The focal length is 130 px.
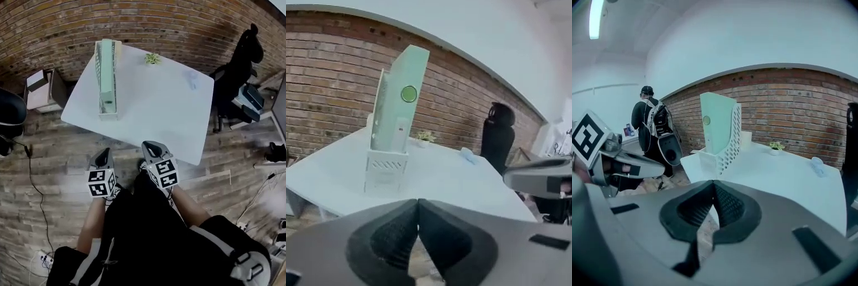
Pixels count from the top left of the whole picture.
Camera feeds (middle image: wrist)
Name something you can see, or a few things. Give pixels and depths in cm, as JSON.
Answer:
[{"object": "folder", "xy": [404, 107], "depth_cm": 22.2}]

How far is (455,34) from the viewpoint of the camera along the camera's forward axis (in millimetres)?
706

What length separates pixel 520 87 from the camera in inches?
47.72

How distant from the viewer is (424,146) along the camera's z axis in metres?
0.661

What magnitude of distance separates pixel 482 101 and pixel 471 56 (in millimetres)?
511

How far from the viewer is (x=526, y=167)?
5.80 inches

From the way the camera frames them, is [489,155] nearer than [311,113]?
No

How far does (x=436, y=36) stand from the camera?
2.185ft

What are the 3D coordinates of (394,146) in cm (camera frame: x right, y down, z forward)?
(-6.8, 0.7, 24.3)

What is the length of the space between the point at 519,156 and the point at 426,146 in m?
2.056

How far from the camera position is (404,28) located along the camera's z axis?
62.7cm

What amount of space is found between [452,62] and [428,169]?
0.900 metres

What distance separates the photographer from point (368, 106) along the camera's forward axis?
0.794m

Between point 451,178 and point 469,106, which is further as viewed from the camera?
point 469,106

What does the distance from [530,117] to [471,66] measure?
1602mm

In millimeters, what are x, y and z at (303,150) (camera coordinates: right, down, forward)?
(-945, 66, 684)

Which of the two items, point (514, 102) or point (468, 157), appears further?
point (514, 102)

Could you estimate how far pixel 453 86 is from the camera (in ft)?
3.328
